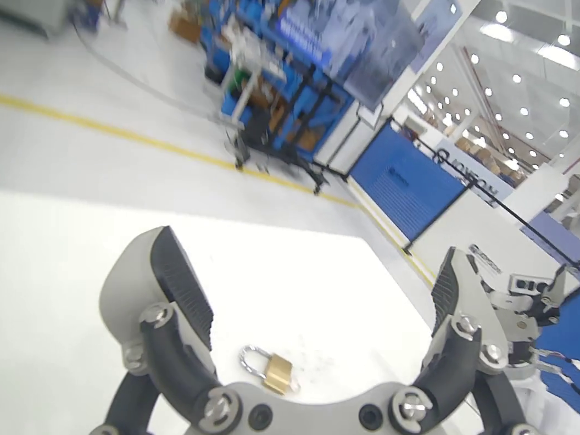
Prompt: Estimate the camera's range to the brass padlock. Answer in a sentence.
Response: The camera is separated from the brass padlock by 34.4 cm.

